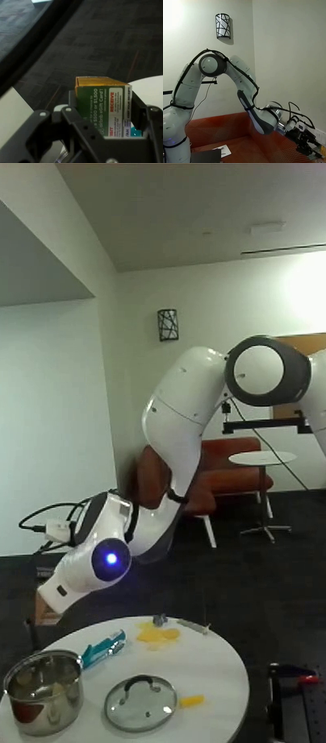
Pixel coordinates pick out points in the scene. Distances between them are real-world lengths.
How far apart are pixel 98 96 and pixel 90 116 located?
1.9cm

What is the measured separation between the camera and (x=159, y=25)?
1.912 metres

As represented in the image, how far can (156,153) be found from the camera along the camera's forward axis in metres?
0.077

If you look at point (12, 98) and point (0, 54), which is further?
point (0, 54)

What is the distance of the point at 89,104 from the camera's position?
149mm

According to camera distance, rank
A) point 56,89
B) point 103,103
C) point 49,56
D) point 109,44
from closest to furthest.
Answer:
point 103,103, point 56,89, point 109,44, point 49,56

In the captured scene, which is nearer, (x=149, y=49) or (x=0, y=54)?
(x=149, y=49)

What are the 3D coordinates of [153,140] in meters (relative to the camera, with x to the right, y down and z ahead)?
(0.036, 0.031, 0.088)

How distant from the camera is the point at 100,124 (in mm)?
151

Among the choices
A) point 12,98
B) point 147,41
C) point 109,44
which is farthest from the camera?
point 109,44

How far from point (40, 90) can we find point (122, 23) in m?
1.333

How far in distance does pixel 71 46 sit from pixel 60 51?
14.8cm

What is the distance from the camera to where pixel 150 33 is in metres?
1.855

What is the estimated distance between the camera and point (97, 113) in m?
0.150

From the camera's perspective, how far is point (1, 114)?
0.411 metres

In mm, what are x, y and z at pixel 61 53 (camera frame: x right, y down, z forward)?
(-252, -345, 2031)

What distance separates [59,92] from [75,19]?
143.1 centimetres

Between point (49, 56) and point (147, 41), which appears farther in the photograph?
point (49, 56)

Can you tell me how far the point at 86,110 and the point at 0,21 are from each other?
3.920 metres

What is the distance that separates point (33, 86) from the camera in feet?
5.789

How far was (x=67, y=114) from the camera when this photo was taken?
0.117 metres

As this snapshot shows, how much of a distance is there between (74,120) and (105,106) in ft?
0.160

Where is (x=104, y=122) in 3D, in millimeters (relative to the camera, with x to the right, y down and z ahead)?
(20, 37, 151)
